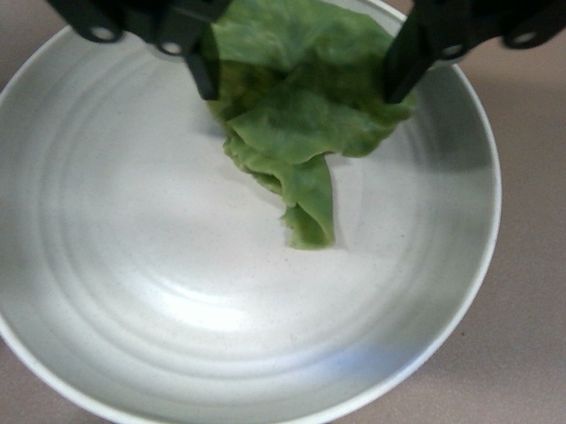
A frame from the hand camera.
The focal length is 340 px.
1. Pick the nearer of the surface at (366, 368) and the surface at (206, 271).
the surface at (366, 368)
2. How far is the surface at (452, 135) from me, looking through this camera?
14.0 cm
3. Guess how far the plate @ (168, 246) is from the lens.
13.5 cm
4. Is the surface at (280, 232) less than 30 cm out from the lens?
yep
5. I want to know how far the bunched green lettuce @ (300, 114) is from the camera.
13.7 cm
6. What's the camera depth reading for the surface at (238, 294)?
12.8 cm
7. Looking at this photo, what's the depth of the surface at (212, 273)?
13.1 cm
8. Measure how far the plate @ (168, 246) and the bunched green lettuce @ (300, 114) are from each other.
7.4 cm
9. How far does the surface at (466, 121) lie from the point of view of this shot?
13.6 cm
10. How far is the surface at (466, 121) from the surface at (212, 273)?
11.7 cm
